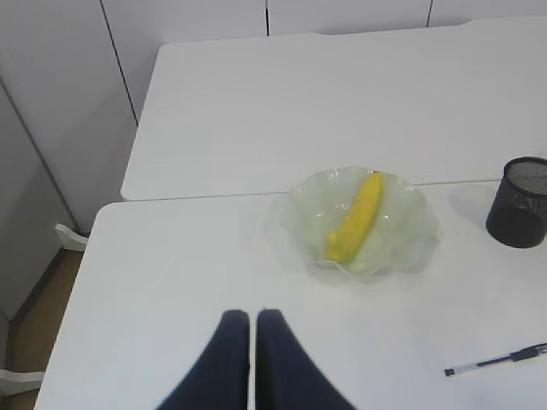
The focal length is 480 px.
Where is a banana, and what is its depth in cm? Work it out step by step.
Position in the image: (355, 217)
Edge pixels: (347, 211), (371, 226)
Size in pixels = √((371 − 347)² + (226 − 211)²) = 28 px
True size ≈ 4.1 cm
Distance from the camera = focal length × true size ÷ size in pixels = 480 × 4.1 ÷ 28 = 70.3 cm
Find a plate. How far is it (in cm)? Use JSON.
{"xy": [311, 225], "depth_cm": 73.8}
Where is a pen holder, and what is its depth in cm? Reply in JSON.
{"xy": [523, 203], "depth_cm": 64.5}
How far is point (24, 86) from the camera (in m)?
1.35
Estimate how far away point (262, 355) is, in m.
0.10
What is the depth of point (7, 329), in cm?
143.7
